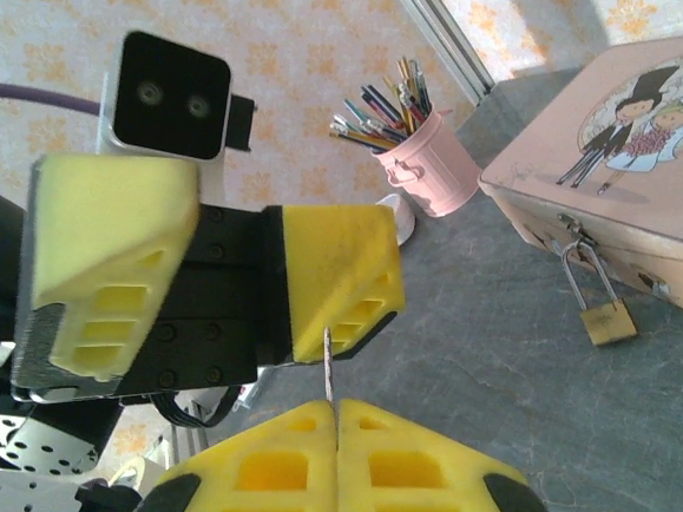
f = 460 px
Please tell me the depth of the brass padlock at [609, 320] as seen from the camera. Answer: 31.8cm
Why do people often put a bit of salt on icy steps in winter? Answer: Salt lowers the freezing point of water, so it helps the ice melt and makes the steps less slippery.
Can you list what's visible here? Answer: Yellow gripper fingers, another robot gripper, a thin metal rod, a pencil bucket, a pink case, a padlock, patterned wallpaper.
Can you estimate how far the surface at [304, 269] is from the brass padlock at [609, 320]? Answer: 25.9cm
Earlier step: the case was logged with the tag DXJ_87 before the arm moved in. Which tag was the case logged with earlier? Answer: The case was logged with the tag DXJ_87.
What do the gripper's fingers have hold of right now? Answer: The gripper is holding a thin metal rod between its yellow fingertips.
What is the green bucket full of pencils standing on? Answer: The bucket is pink; it's on a grey surface.
